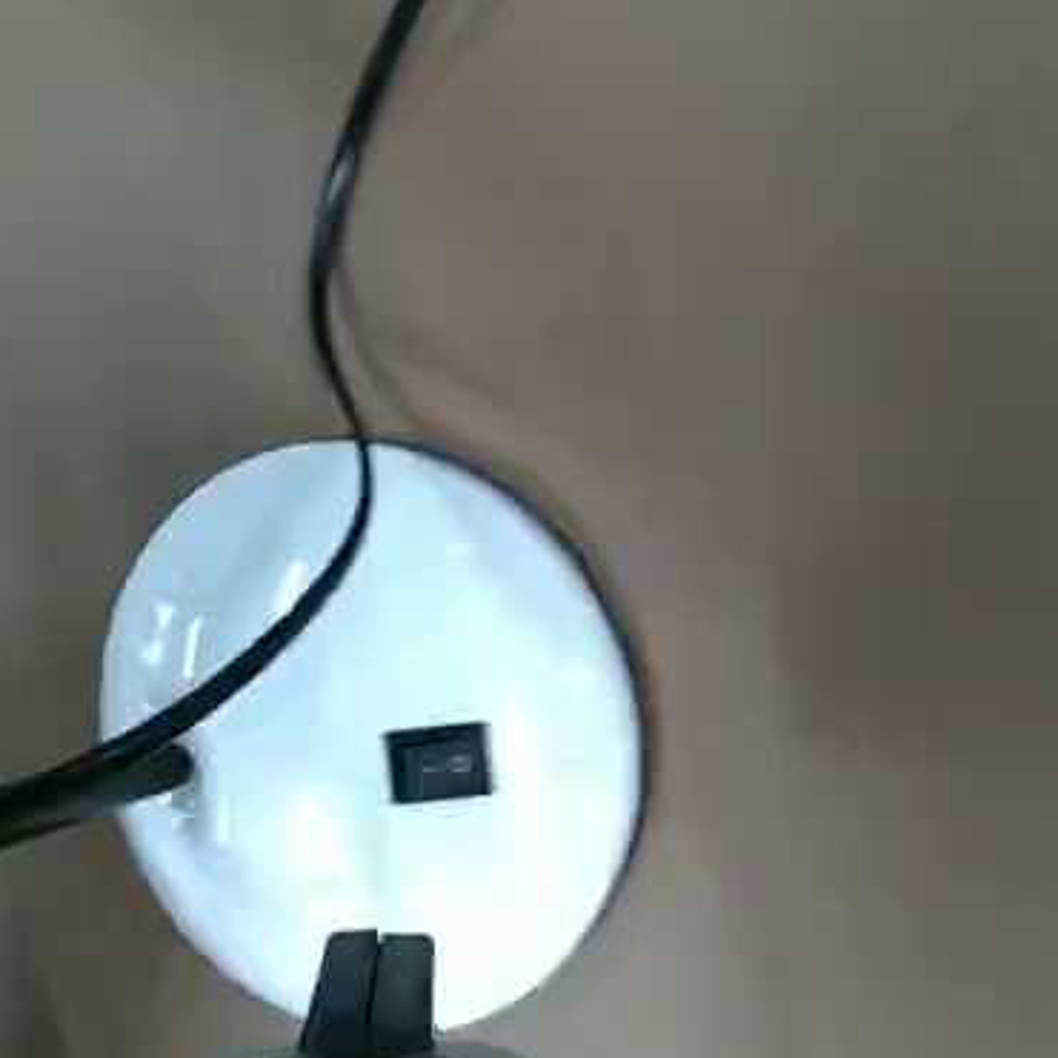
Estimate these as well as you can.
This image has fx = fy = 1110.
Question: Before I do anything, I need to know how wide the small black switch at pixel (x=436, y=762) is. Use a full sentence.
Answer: For the small black switch at pixel (x=436, y=762), the width is 16 millimeters.

